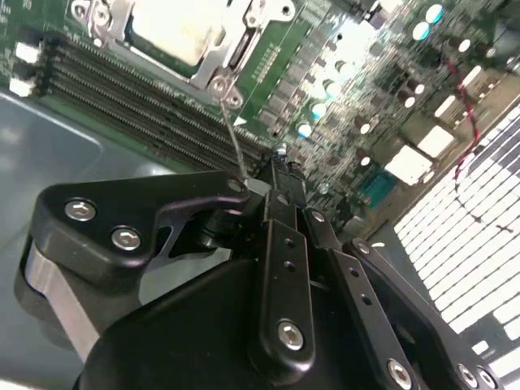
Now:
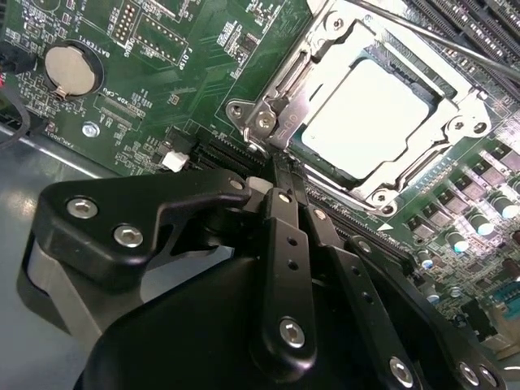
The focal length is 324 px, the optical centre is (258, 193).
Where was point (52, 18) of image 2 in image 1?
out of view
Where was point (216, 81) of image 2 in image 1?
out of view
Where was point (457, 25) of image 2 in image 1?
out of view
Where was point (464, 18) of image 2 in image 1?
out of view
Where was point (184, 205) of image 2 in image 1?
on the gripper
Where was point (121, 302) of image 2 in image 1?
on the gripper
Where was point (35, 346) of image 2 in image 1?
out of view
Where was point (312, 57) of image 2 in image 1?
out of view
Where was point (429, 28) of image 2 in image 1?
out of view
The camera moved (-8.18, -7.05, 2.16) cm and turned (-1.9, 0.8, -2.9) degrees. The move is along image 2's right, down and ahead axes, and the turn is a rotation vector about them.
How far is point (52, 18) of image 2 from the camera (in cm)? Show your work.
In image 1: out of view, so can't triangulate
Estimated depth: about 12.5 cm
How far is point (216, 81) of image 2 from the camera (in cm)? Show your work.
In image 1: out of view, so can't triangulate
Estimated depth: about 13.7 cm
